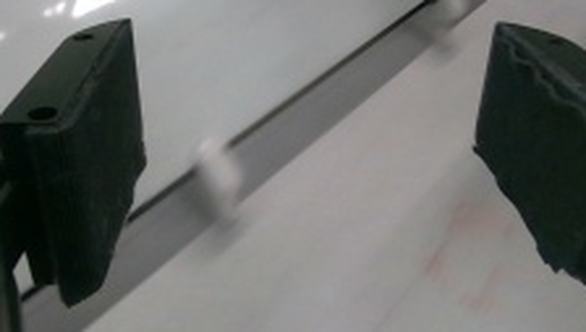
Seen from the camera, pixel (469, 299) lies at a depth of 23.1 cm.
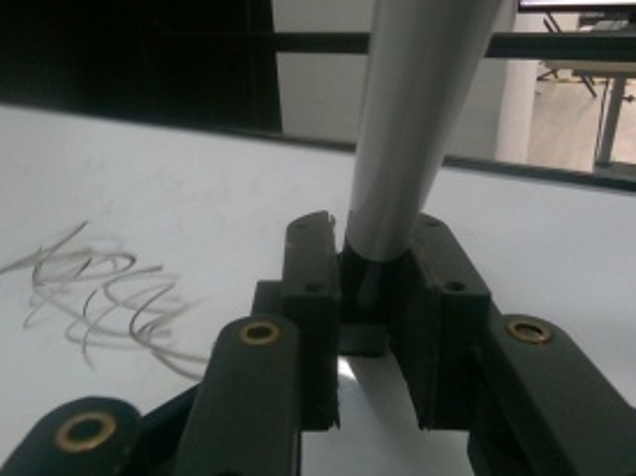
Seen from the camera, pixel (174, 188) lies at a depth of 16.0 cm.
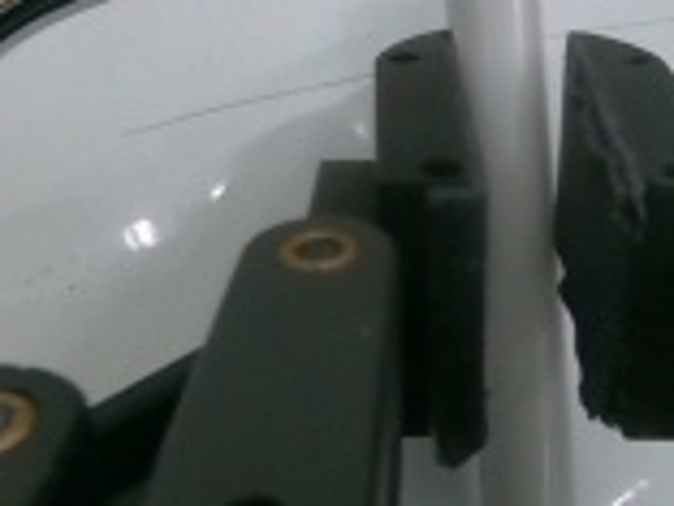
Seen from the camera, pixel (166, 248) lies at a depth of 10.2 cm.
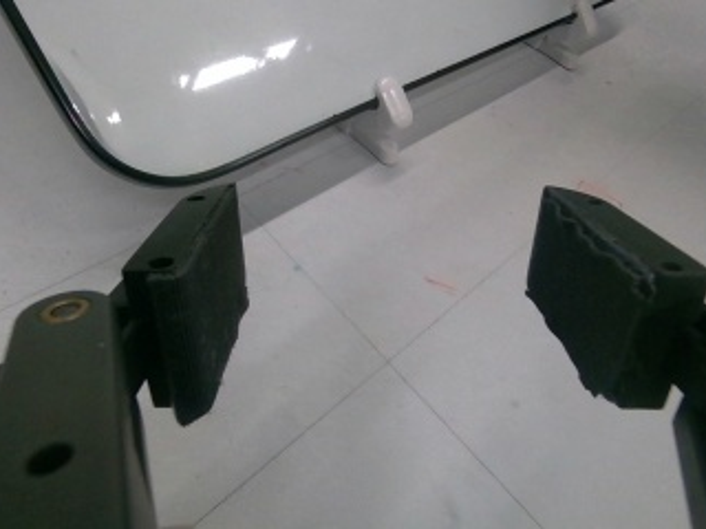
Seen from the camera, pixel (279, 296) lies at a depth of 17.7 cm.
